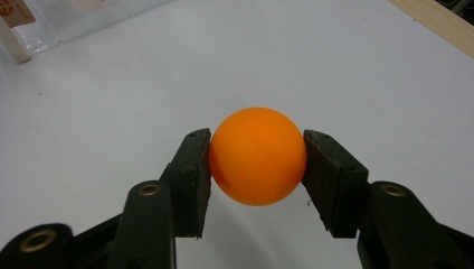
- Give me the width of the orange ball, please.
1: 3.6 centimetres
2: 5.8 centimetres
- 1
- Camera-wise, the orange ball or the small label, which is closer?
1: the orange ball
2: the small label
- 1
